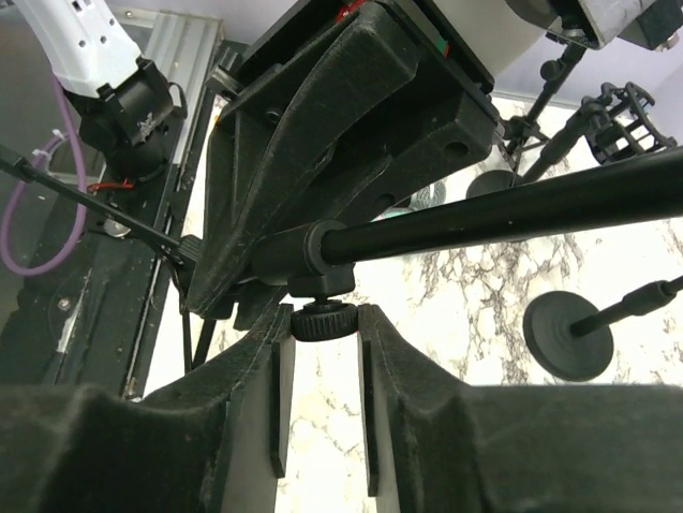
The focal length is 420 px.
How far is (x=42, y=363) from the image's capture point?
0.407 meters

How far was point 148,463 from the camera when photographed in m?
0.044

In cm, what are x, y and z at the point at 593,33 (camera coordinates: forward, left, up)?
(9.8, -5.9, 5.2)

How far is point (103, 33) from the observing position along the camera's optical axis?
0.357 meters

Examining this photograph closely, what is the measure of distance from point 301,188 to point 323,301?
42 millimetres

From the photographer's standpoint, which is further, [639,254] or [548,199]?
[639,254]

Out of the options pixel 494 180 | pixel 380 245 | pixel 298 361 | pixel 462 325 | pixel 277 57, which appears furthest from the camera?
pixel 494 180

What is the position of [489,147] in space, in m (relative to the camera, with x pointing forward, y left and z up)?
(0.136, -0.048, 0.035)

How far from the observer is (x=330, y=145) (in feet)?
0.447

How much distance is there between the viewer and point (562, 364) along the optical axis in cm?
47.4

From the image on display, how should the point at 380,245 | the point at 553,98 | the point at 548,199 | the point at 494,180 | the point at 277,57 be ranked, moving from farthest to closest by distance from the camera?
the point at 553,98 > the point at 494,180 > the point at 277,57 > the point at 380,245 > the point at 548,199

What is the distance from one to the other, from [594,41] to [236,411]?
115 millimetres

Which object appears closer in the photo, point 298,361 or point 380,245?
point 380,245

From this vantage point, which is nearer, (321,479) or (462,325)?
(321,479)

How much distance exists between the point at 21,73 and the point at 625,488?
0.730 m

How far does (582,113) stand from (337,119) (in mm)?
392

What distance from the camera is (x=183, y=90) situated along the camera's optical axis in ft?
1.917

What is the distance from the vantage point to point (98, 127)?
0.401 meters

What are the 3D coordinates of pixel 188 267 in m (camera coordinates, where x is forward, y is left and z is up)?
(0.199, 0.072, -0.005)

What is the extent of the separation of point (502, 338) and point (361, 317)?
0.415m

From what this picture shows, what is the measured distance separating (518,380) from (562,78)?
1.157 feet

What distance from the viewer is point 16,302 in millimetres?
428

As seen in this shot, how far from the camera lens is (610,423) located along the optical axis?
0.032 m
